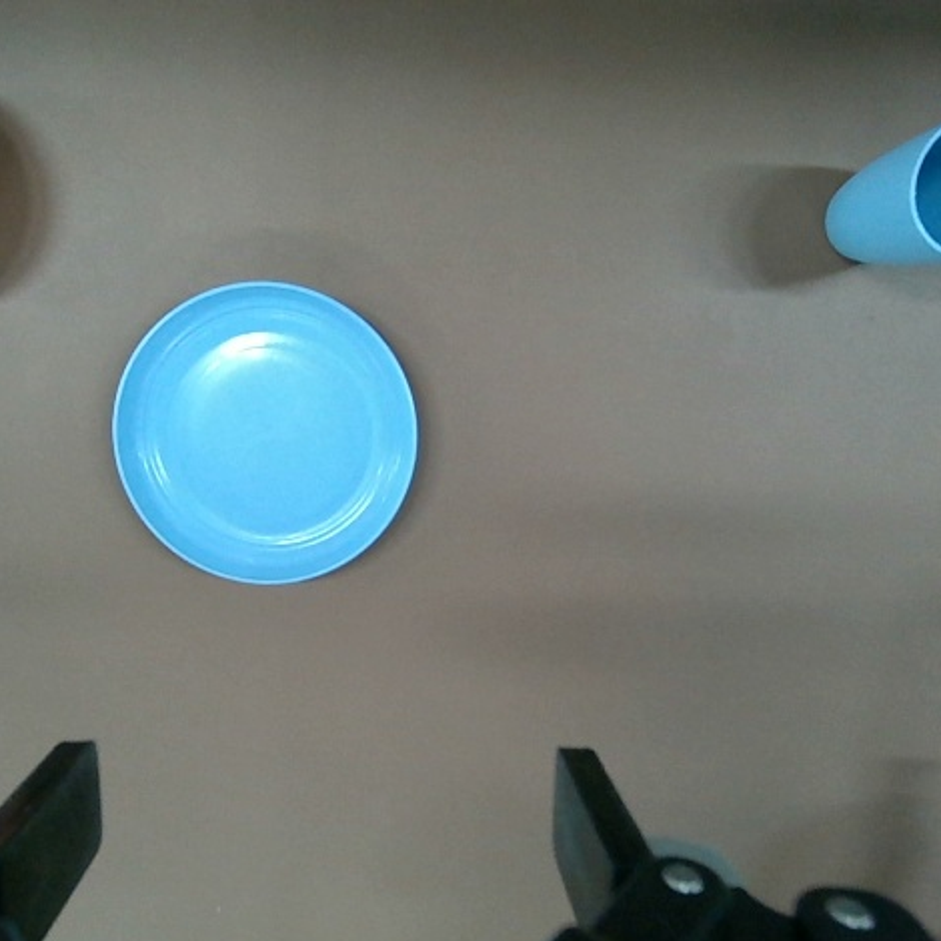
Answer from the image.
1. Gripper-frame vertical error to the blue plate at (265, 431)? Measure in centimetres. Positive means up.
5.3
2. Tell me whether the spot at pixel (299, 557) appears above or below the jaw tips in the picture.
Above
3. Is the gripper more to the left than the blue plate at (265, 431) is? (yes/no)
No
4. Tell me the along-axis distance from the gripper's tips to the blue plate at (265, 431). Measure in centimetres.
36.8
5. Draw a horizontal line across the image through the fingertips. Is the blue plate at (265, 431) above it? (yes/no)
Yes
